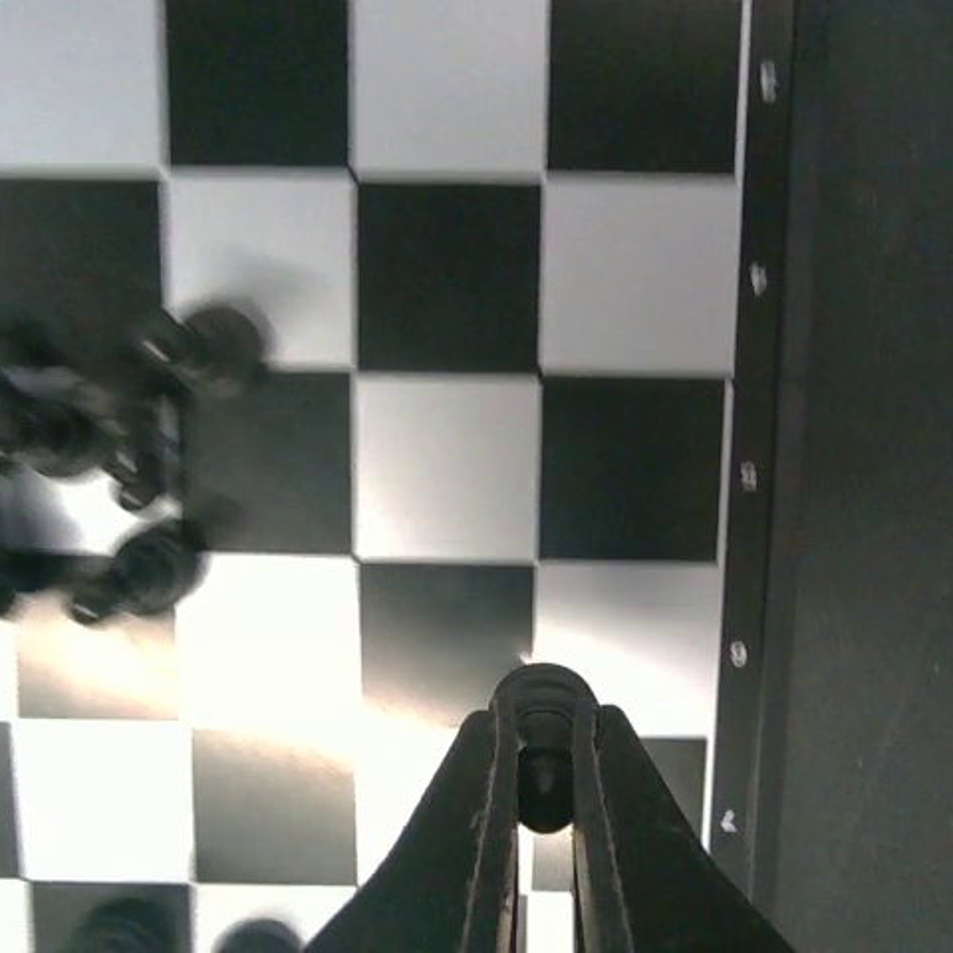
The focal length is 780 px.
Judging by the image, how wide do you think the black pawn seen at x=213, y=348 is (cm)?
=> 1.7 centimetres
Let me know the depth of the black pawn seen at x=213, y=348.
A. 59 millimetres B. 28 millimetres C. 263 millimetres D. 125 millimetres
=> D. 125 millimetres
